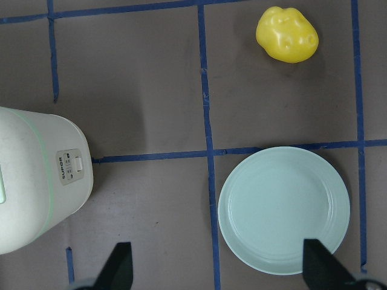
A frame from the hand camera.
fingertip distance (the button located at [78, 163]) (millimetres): 289
